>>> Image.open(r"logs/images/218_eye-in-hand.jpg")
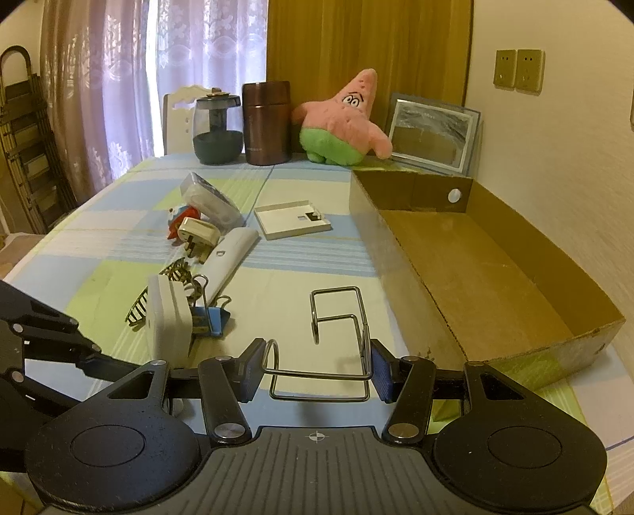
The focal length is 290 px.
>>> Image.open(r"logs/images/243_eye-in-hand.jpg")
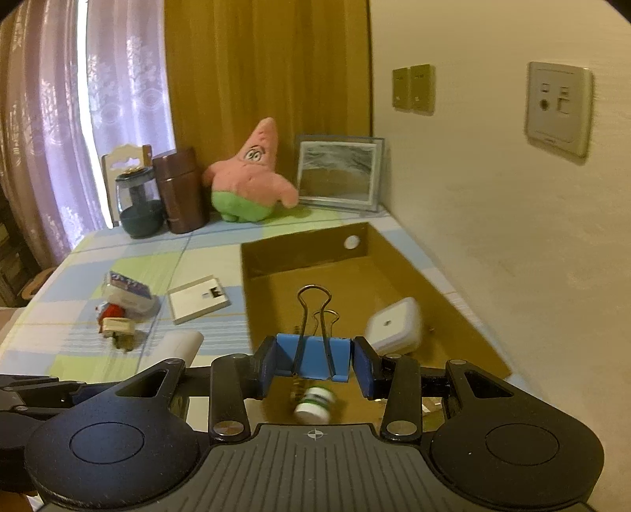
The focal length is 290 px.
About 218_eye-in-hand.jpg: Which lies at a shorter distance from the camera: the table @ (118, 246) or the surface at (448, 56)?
table @ (118, 246)
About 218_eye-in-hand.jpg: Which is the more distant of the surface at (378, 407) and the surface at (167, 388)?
surface at (378, 407)
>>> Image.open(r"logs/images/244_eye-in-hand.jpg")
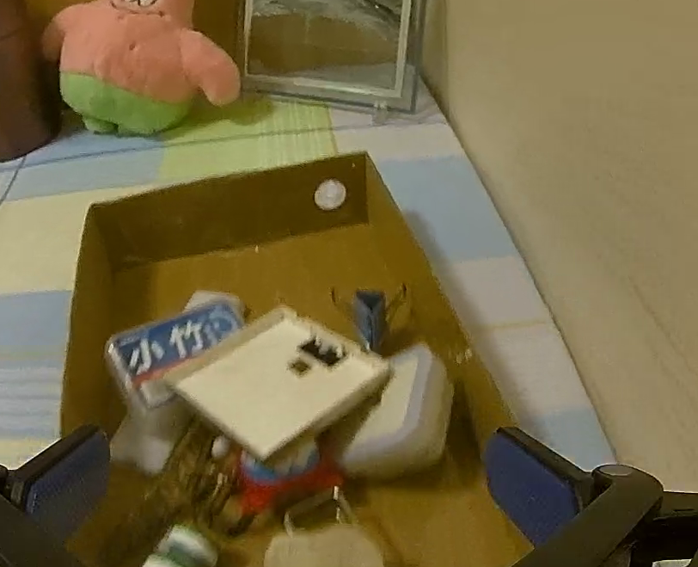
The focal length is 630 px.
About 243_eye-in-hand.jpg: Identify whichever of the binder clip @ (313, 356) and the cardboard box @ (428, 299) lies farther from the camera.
cardboard box
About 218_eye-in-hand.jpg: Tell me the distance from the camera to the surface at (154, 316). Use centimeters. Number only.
18.1
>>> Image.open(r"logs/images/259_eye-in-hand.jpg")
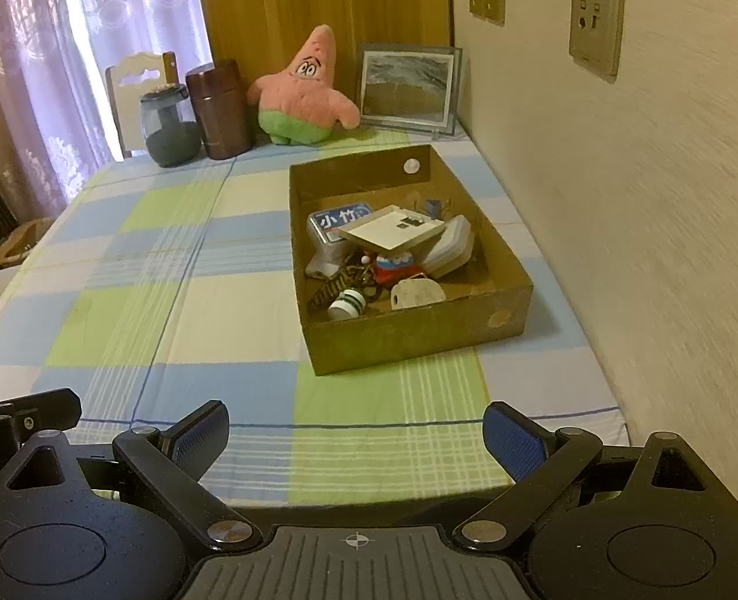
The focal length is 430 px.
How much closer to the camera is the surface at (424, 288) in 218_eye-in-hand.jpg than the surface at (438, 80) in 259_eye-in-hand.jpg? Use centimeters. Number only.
53.7
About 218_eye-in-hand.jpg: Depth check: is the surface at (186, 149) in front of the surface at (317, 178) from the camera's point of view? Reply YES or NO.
NO
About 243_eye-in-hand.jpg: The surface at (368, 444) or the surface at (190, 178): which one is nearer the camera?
surface at (368, 444)
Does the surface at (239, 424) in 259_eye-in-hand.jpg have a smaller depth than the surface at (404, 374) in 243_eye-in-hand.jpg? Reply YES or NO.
NO
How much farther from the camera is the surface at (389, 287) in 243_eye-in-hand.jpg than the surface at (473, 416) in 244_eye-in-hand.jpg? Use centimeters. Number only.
8.8
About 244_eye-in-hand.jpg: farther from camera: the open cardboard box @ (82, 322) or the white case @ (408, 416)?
open cardboard box
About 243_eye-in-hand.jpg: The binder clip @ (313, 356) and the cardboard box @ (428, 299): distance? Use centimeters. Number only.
25.0
